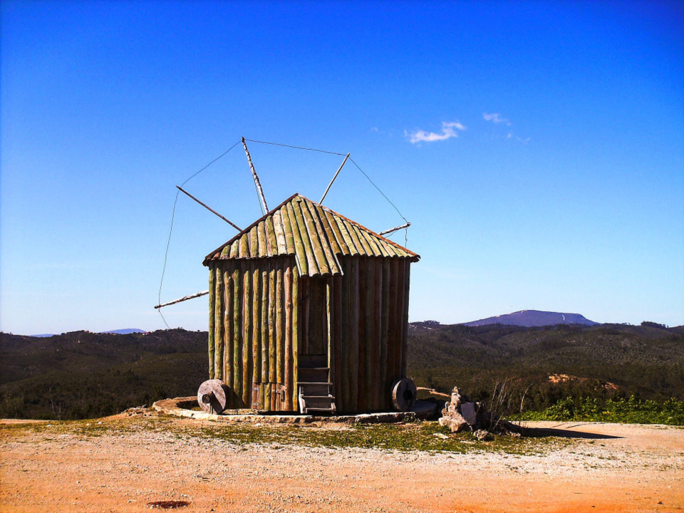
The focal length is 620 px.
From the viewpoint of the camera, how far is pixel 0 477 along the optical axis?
7.75 metres

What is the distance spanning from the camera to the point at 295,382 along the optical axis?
43.2 ft

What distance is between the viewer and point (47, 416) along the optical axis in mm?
19656

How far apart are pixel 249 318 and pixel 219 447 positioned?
4183 millimetres

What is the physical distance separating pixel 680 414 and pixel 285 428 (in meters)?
11.6

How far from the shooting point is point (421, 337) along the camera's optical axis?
2184 inches

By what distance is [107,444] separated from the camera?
32.9 ft

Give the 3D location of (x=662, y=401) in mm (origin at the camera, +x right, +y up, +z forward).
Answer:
(12185, -5517, 23578)

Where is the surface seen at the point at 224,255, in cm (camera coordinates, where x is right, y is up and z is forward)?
(-269, 2, 1413)

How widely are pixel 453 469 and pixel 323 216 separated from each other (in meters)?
7.88

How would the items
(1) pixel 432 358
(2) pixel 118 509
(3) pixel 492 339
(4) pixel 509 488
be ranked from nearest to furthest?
(2) pixel 118 509 → (4) pixel 509 488 → (1) pixel 432 358 → (3) pixel 492 339

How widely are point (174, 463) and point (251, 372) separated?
5.02m

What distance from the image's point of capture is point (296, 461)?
9.12 meters

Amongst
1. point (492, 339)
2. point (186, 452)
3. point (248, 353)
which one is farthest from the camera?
point (492, 339)

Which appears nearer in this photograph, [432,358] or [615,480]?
[615,480]

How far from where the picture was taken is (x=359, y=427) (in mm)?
12391

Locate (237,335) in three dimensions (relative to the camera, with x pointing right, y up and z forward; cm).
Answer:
(-234, -178, 1392)

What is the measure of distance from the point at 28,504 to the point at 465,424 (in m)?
7.87

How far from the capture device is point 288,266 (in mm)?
13617

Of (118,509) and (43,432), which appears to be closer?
(118,509)

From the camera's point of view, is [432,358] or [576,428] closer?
[576,428]

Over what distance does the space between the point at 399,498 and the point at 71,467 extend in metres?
4.45

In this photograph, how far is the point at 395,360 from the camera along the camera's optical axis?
47.4 ft
